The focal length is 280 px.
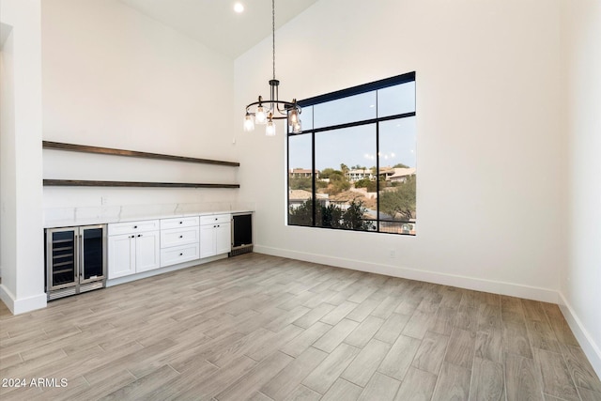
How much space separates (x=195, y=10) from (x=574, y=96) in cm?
556

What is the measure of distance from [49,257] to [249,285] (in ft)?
7.88

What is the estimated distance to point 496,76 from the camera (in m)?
3.42

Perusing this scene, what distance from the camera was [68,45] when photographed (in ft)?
13.0

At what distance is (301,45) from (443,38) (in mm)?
2549

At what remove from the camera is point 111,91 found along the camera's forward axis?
4418 mm

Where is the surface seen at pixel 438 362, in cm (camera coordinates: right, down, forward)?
(105, 124, 211)

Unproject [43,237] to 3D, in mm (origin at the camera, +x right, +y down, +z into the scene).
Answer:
(-2990, 426, 3205)

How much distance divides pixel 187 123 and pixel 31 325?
3951 millimetres

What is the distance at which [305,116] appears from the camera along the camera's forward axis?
543 centimetres

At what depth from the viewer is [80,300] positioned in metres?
3.37

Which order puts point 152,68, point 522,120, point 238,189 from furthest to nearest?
1. point 238,189
2. point 152,68
3. point 522,120

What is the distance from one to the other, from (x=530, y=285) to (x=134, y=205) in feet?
19.1

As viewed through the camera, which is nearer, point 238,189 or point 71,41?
point 71,41

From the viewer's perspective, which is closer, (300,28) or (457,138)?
(457,138)

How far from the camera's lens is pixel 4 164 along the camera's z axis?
10.9 feet

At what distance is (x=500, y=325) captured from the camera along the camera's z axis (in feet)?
8.79

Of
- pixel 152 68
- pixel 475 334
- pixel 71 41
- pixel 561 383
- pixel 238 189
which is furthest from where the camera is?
pixel 238 189

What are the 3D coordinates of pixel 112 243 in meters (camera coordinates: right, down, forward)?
(-2.61, 0.60, 3.82)

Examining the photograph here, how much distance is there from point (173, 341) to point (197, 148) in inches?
163

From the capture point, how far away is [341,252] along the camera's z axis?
483 cm

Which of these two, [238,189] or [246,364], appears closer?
[246,364]

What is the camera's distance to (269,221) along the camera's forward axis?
5801 mm
